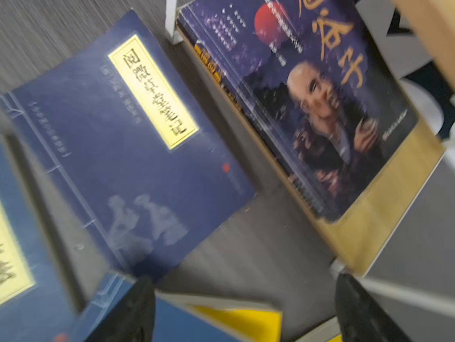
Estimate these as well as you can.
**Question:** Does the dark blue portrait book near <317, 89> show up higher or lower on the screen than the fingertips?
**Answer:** In the photo, the dark blue portrait book near <317, 89> appears higher than the fingertips.

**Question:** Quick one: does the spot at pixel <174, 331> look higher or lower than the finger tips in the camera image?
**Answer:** The spot at pixel <174, 331> is lower in the camera image.

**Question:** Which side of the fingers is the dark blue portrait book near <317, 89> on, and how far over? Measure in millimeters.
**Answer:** Best guess: 66 mm to the right.

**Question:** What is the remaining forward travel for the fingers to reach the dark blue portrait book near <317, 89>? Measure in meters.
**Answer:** 0.171 m in the pointing direction.

